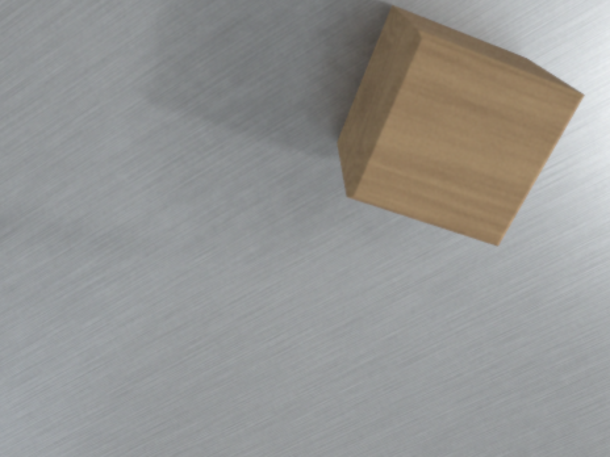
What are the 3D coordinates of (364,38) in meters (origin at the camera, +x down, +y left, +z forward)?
(-0.042, -0.013, 0.136)

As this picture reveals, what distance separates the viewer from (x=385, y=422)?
19.0 centimetres

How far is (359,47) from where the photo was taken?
0.137 meters

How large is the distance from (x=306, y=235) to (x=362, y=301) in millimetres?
26

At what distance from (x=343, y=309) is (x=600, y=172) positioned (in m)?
0.075

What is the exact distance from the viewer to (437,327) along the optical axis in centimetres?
17.3

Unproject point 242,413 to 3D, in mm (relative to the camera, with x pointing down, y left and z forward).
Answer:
(56, 19, 187)

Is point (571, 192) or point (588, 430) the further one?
point (588, 430)

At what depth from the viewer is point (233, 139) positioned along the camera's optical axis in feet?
0.480

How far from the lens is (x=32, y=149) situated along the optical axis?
0.147 metres

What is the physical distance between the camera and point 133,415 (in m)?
0.187

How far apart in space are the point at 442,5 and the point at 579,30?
3.2cm

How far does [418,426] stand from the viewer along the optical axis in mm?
191

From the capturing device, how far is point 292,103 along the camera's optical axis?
0.467 ft

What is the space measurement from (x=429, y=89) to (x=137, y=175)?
0.253 ft
